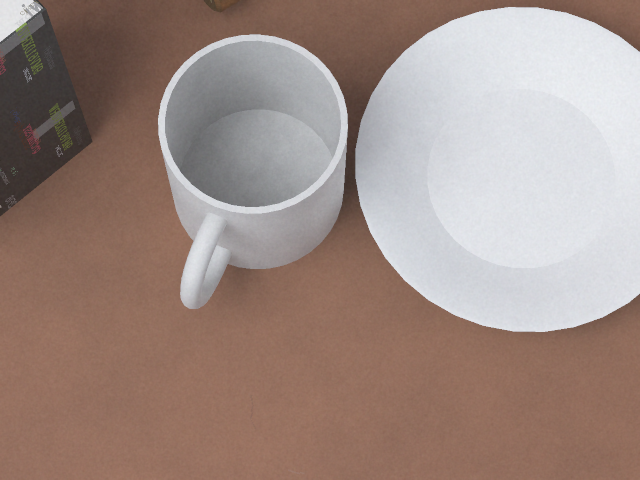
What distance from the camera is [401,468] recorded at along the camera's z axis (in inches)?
33.57

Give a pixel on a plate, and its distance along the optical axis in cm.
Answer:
[509,168], 88.9 cm

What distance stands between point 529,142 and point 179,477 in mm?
235

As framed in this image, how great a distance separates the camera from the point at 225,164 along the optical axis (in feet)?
2.915

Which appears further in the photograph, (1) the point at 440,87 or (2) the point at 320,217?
(1) the point at 440,87

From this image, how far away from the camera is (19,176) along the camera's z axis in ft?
2.822

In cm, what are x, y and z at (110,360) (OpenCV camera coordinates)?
(-10.0, 5.7, 86.6)

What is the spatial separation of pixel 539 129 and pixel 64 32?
24.2cm

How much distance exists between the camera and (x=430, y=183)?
2.909 ft

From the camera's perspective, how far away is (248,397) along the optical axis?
0.861 metres

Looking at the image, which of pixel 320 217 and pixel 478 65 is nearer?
pixel 320 217

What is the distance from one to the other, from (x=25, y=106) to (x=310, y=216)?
0.136 metres

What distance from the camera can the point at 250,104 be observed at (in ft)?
2.916

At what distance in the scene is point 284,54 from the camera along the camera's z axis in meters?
0.819

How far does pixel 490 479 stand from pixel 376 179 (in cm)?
15.2

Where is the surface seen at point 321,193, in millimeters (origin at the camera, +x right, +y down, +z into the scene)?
(1, -21, 803)

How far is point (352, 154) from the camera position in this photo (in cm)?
89.5
